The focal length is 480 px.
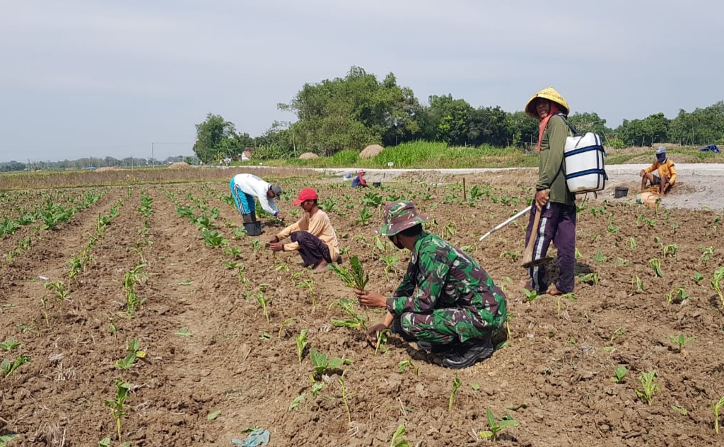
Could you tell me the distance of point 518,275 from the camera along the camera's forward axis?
610 centimetres

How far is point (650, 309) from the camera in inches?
181

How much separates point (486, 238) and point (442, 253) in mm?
4620

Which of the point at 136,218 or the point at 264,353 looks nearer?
the point at 264,353

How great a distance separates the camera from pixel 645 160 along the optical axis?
24.3m

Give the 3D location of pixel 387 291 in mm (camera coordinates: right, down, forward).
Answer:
(293, 797, 5625)

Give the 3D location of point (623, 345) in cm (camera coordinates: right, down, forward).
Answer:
(207, 96, 380)

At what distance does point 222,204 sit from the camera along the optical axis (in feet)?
48.4

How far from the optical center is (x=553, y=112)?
4.99m

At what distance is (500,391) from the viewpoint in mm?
3393

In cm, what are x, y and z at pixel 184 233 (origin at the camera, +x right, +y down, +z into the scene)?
(-366, 21, 991)

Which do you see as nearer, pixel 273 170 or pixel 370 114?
pixel 273 170

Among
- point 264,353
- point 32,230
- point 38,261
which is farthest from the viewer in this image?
point 32,230

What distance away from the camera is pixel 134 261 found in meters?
7.40

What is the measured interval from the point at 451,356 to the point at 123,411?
7.77 ft

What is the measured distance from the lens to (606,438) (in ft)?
9.23

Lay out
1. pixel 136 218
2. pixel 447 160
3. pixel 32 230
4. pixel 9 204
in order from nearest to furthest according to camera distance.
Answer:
pixel 32 230
pixel 136 218
pixel 9 204
pixel 447 160

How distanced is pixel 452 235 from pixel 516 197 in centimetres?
470

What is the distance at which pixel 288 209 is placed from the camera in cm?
1301

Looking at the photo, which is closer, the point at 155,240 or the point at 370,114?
the point at 155,240

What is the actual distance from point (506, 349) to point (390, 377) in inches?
45.0

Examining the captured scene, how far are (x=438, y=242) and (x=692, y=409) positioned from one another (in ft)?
6.08

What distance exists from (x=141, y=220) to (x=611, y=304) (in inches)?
423
